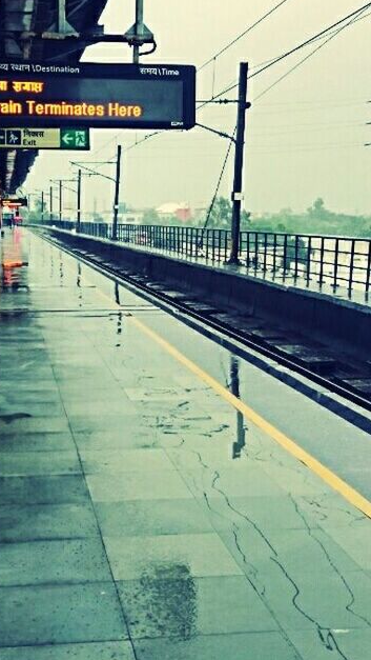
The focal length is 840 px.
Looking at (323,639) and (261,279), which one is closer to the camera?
(323,639)

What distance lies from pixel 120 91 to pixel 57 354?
4.20 m

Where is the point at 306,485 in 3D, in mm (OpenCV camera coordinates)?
(954, 1234, 6696)

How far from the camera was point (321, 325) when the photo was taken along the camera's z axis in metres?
16.5

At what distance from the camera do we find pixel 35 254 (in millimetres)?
46538

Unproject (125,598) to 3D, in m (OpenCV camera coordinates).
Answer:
(-0.33, 1.48, 4.58)

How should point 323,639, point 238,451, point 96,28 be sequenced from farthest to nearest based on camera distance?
1. point 96,28
2. point 238,451
3. point 323,639

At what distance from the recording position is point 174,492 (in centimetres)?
643

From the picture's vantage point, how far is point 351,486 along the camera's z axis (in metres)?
6.76

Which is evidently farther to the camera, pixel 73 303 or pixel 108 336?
pixel 73 303

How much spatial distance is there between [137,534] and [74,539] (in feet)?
1.40

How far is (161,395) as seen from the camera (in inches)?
403

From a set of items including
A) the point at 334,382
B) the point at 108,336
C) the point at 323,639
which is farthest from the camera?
the point at 108,336

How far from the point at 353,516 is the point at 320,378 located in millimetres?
6069

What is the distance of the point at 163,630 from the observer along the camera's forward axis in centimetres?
424

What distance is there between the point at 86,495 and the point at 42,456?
3.83 feet

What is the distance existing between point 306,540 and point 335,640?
1.31 m

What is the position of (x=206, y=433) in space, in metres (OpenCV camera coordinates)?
(0.21, 1.03, 8.37)

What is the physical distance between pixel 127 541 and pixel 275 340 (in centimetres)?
1146

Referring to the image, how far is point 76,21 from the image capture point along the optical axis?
1899 cm

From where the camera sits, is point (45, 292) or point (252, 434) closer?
point (252, 434)

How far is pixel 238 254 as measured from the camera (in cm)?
2988

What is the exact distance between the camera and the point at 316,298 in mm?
16884
